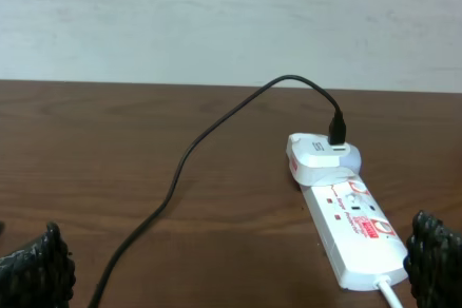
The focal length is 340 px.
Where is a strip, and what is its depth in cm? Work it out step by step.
Position in the image: (351, 223)
Edges: (321, 243), (384, 214)
Size in pixels = sqrt((384 - 321)**2 + (243 - 214)**2) = 69 px
Real size ~ 6.8 cm
Depth = focal length * real size / size in pixels = 340 * 6.8 / 69 = 33.5 cm
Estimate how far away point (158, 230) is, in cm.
32.2
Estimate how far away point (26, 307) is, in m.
0.080
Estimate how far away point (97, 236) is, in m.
0.311
